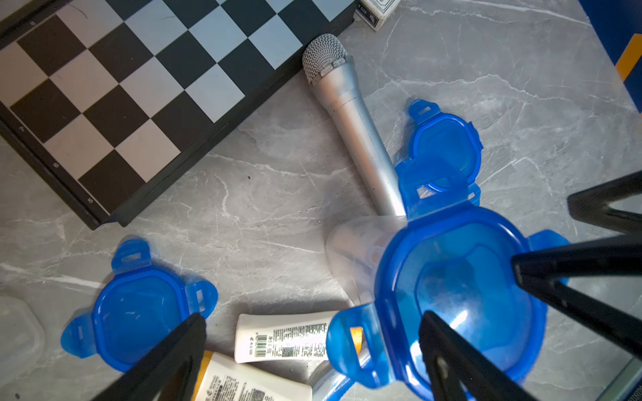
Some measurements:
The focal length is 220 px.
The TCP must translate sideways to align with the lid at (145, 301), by 15.2 cm to the left.
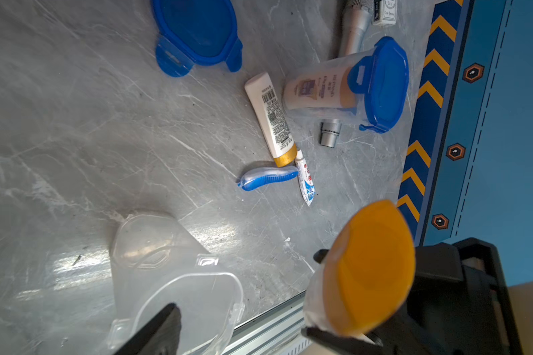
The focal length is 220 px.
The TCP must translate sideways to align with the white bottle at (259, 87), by 2.8 cm to the left.
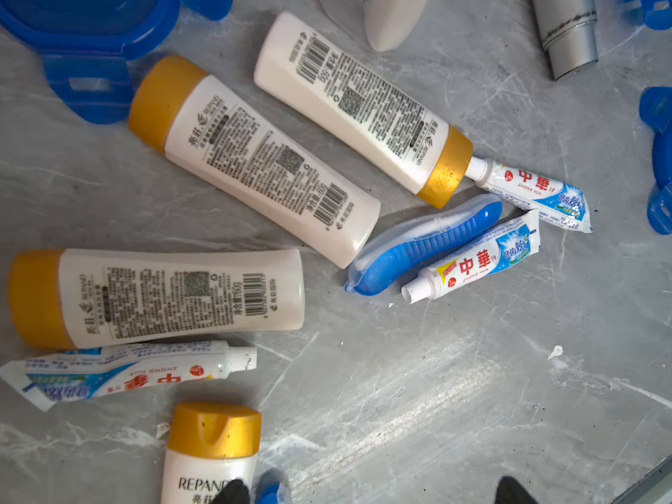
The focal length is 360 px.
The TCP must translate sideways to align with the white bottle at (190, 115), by 8.2 cm to the left.
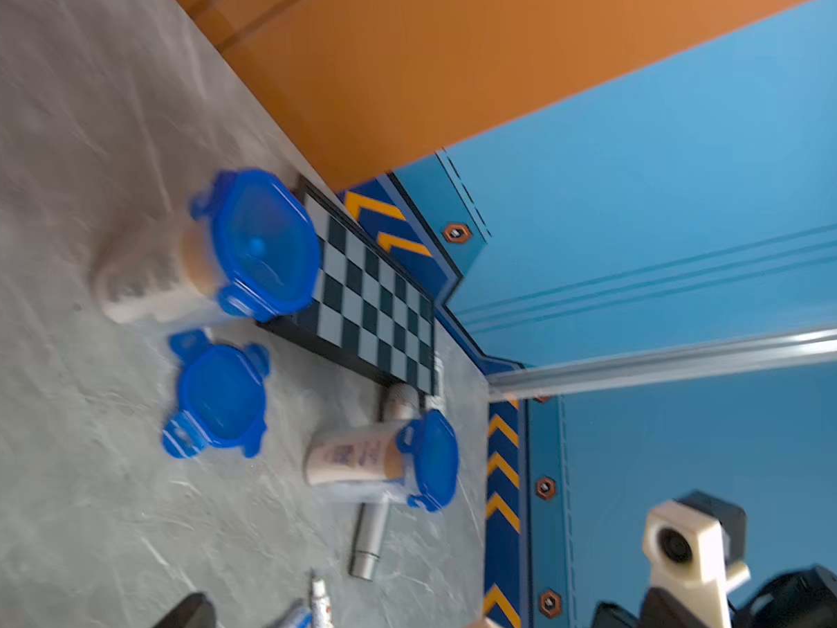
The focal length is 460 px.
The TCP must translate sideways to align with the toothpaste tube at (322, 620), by 10.7 cm to the left.
